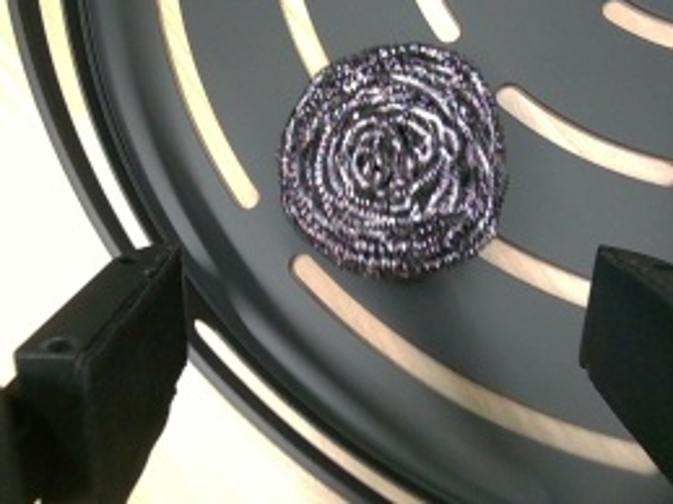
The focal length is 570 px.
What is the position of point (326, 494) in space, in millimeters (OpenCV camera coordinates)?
(-3, 73, 171)

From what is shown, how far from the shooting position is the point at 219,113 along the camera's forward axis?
0.596 ft

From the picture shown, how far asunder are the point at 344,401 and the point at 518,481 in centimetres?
5.5

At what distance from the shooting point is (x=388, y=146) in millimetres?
134

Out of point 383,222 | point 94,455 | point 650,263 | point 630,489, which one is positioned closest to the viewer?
point 94,455

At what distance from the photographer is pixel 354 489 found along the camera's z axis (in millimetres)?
132

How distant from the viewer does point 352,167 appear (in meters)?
0.14

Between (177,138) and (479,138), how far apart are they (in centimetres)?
9.9

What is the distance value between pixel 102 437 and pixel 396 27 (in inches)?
5.91

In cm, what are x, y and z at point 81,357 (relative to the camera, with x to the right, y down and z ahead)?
(-2.9, 1.2, 6.5)

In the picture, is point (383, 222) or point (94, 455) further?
point (383, 222)

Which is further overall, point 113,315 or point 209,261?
point 209,261

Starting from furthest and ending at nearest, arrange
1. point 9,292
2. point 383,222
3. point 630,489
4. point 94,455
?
point 9,292, point 630,489, point 383,222, point 94,455

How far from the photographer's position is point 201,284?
7.01 inches

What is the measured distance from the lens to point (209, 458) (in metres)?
0.18

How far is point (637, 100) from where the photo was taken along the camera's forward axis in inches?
6.54

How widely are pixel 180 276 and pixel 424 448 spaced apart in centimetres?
10.4

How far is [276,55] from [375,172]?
7.0 centimetres

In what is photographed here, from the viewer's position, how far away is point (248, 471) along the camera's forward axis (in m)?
0.17

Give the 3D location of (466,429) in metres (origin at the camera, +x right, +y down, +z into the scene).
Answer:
(0.038, 0.052, 0.167)

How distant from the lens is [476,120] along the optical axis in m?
0.13

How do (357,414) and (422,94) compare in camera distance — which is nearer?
(422,94)

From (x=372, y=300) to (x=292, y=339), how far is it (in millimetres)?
27
